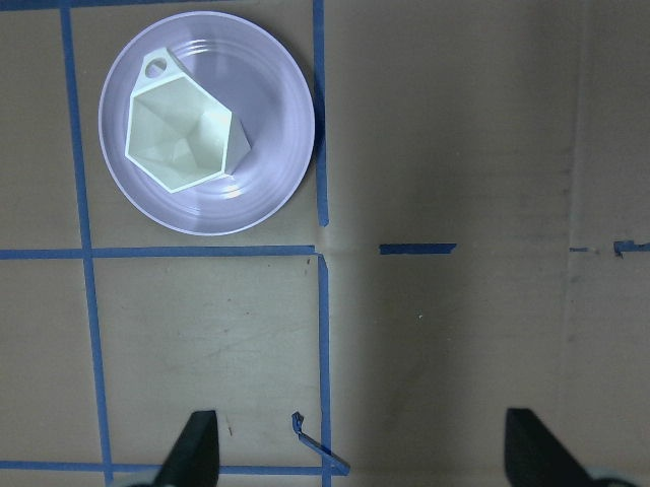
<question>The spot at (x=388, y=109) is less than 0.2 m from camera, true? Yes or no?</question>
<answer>no</answer>
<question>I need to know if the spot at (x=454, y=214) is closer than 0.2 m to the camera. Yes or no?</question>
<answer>no</answer>
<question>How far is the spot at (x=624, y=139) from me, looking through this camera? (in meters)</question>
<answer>about 0.434 m</answer>
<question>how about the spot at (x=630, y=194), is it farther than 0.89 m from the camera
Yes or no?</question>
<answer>no</answer>
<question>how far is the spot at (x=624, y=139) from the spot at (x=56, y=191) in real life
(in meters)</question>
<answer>about 0.549 m</answer>
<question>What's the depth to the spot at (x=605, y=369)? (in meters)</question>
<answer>about 0.469 m</answer>
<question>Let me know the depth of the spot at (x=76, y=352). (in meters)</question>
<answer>about 0.495 m</answer>
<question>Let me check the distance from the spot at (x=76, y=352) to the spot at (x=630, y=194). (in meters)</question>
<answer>about 0.576 m</answer>
